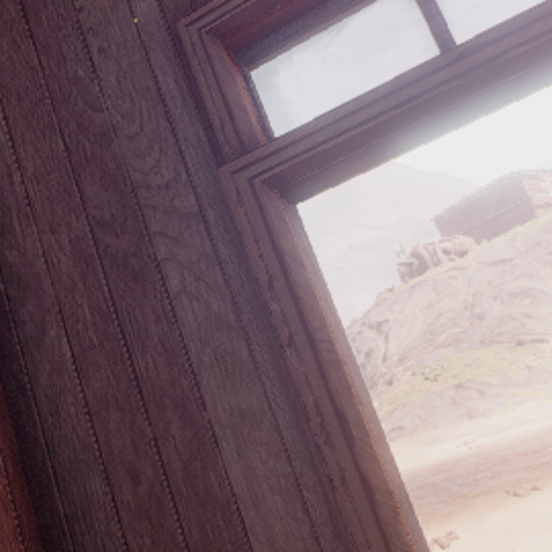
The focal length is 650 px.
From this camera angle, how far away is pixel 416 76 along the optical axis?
5.80ft

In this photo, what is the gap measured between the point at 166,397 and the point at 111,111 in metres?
0.97

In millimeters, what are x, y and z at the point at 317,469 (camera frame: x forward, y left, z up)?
(1826, -104, -535)

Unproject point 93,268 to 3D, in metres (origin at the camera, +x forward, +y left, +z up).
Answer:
(2.11, 0.62, 0.02)

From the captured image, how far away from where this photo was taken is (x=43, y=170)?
2212 mm

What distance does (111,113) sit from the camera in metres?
2.15

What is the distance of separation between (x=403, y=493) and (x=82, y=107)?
1.60 meters

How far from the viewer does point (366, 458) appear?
1.71 m

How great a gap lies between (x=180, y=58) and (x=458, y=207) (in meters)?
56.4

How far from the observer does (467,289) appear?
35.9 meters

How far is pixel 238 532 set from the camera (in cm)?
187

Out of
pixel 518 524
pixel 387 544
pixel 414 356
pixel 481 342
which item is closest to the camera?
pixel 387 544

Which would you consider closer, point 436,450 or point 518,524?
point 518,524

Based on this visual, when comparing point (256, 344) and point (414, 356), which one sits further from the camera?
point (414, 356)

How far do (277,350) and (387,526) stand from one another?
1.78 ft

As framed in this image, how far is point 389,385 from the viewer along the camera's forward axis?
32.6 m

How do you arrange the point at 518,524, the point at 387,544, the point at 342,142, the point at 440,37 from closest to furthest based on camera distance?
1. the point at 387,544
2. the point at 342,142
3. the point at 440,37
4. the point at 518,524

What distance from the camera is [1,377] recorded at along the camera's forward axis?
2.18 m

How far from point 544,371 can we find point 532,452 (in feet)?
35.7

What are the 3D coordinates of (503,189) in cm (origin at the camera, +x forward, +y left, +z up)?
(5354, -1723, 668)

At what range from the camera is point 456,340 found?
32.8 m

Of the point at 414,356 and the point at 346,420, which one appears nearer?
the point at 346,420

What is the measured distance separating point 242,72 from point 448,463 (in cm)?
1844
